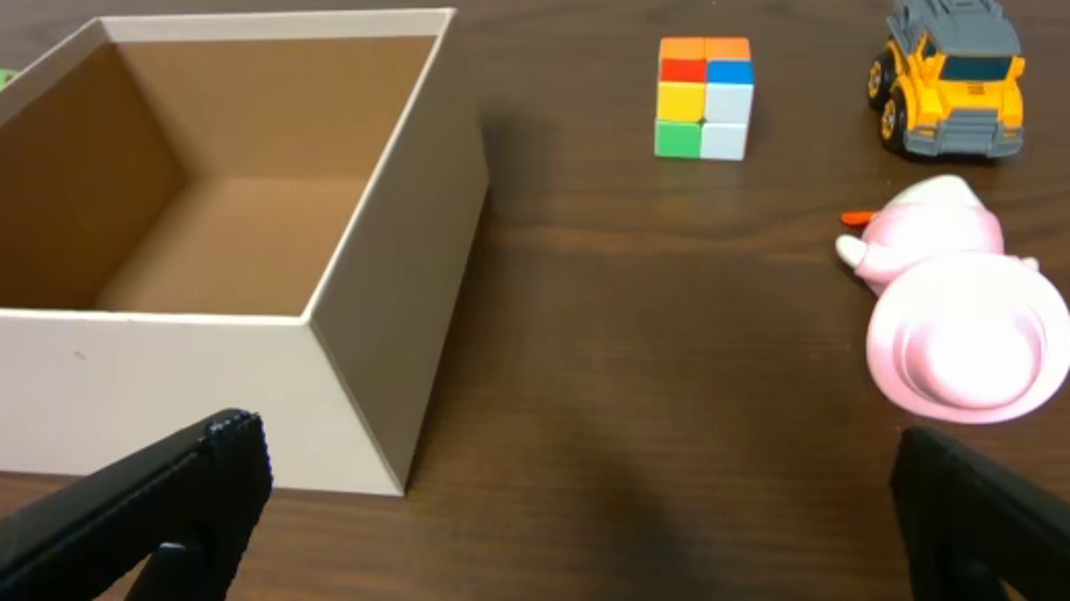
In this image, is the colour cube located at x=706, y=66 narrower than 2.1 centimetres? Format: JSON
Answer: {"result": false}
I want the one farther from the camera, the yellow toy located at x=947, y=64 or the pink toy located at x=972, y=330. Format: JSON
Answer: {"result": "yellow toy"}
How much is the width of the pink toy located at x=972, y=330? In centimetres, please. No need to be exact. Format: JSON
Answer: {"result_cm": 6}
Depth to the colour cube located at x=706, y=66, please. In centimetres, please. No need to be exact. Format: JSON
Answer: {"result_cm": 35}
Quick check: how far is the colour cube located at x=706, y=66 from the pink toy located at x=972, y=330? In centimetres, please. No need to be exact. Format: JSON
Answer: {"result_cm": 19}
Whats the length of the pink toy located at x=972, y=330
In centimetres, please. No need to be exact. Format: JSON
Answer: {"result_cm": 9}
